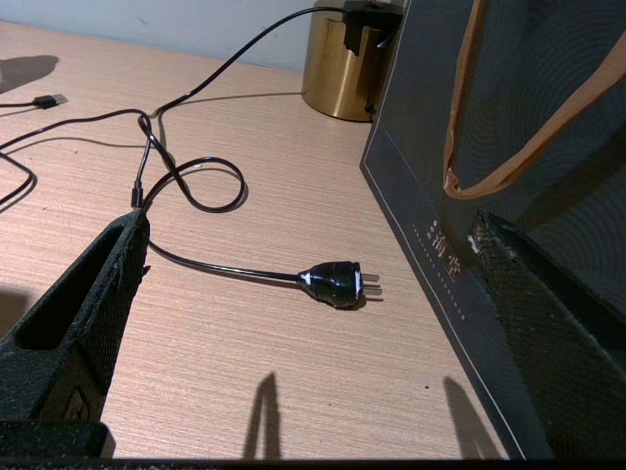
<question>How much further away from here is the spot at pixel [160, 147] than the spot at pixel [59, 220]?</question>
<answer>3.3 inches.</answer>
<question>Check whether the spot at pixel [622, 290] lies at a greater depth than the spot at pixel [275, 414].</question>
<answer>Nope.</answer>
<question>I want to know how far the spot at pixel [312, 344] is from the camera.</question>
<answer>11.1 inches.</answer>
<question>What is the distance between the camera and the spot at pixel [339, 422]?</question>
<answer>9.7 inches.</answer>
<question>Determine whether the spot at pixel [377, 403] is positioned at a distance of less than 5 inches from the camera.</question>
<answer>Nope.</answer>
